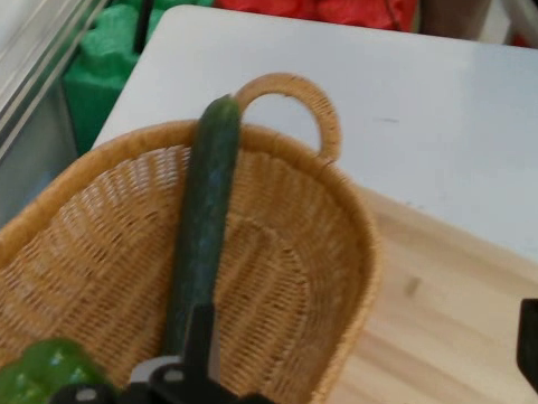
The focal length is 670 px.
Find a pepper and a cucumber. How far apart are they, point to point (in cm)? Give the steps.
Pepper: pixel (53, 364), depth ~ 41.0 cm
Cucumber: pixel (217, 142), depth ~ 53.6 cm
Difference in the image plane ~ 17.4 cm
Depth difference = 53.6 - 41.0 = 12.6 cm
Total distance = sqrt(difference in the image plane**2 + depth difference**2) = sqrt(17.4**2 + 12.6**2) = 21.5 cm
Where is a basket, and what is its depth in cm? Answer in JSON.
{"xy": [77, 269], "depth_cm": 54.9}
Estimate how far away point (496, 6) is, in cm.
117.7
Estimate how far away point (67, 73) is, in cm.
90.5
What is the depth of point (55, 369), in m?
0.408
